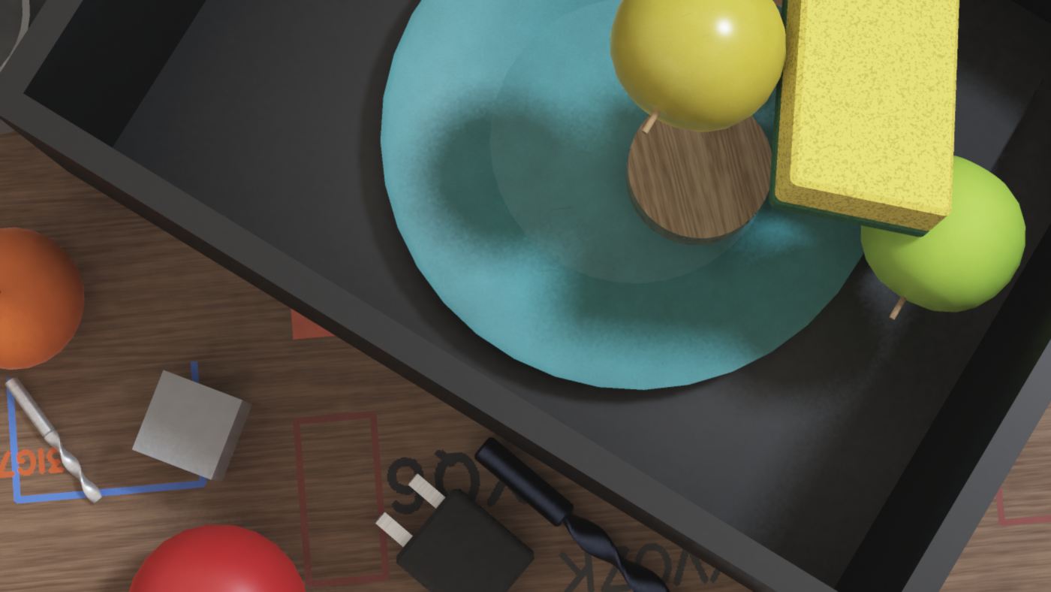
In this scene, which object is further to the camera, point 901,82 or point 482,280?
point 482,280

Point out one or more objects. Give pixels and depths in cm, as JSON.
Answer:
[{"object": "charger", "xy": [458, 545], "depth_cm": 99.4}, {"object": "block", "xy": [191, 426], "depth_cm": 98.6}]

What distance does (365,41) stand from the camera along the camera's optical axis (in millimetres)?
1037

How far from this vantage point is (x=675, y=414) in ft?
3.35

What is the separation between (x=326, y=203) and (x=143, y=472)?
145mm

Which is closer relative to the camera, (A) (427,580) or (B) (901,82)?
(B) (901,82)

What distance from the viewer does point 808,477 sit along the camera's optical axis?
1.02 metres

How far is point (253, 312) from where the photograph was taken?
1.03 metres

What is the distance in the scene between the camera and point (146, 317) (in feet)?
3.37

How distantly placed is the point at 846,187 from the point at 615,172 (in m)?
0.18

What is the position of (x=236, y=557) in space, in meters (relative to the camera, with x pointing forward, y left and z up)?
(0.956, 0.120, -0.108)

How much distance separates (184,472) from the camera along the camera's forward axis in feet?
3.35

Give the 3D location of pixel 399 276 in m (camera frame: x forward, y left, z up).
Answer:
(1.027, 0.056, 0.009)

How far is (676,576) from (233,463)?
0.20m

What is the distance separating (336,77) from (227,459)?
0.583 ft

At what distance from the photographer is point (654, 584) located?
39.66 inches

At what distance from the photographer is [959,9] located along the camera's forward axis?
40.92 inches
